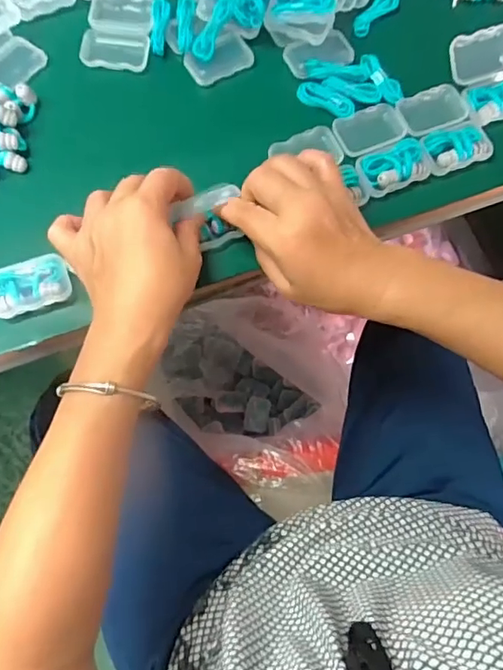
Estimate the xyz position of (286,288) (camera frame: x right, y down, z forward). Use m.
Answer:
(0.024, -0.033, 0.371)

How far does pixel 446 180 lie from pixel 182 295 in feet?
0.809

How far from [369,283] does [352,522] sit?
19.2 cm

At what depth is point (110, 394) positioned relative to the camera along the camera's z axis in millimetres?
293

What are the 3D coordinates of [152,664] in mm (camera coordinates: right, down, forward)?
(-80, 265, 413)

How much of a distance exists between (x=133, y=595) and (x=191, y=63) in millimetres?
450

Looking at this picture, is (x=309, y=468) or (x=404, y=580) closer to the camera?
(x=404, y=580)

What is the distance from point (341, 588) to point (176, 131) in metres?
0.411

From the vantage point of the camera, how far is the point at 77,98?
465mm

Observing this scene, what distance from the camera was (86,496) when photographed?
0.932ft

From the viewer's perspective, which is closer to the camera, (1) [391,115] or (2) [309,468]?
(1) [391,115]

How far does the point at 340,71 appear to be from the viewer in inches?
17.46

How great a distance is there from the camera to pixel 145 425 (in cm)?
53.5

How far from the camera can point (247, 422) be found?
0.854 metres

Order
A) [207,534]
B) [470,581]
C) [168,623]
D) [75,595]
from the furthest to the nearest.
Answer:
[207,534] > [168,623] > [470,581] > [75,595]

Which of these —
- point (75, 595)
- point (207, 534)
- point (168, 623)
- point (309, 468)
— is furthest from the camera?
point (309, 468)

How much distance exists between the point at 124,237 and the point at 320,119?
23.7 cm

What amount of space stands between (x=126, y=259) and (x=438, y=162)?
10.50 inches

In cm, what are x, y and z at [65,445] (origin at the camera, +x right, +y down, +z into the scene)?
(-10.5, 6.2, 29.3)

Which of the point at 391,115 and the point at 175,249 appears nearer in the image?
the point at 175,249

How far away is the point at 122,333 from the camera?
0.308 metres

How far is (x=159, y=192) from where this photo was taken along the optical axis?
0.330 meters

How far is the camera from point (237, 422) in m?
0.858
